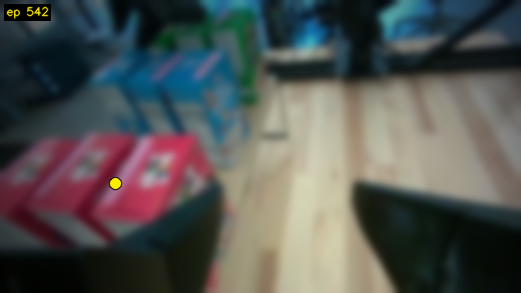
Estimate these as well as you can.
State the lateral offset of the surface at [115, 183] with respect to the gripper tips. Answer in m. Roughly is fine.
Left 0.10 metres.
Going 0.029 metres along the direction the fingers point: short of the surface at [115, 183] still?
Yes.
